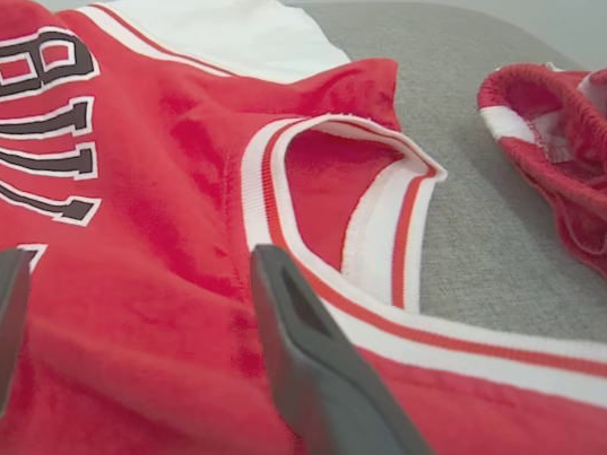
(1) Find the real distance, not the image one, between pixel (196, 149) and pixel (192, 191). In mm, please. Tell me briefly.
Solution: The segment joining pixel (196, 149) and pixel (192, 191) has a length of 27 mm.
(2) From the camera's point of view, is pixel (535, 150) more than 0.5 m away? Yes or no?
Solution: No
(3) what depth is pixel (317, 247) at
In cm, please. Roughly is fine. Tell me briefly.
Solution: The estimated depth of pixel (317, 247) from the camera is 18 cm.
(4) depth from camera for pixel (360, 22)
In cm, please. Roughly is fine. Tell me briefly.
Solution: In camera coordinates, pixel (360, 22) has a depth of 37 cm.
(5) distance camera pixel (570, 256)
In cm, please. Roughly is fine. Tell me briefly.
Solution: Pixel (570, 256) lies at roughly 21 cm from the camera.
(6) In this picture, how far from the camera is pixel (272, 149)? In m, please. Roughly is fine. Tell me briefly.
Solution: The z-distance from the camera to pixel (272, 149) is 0.18 m.
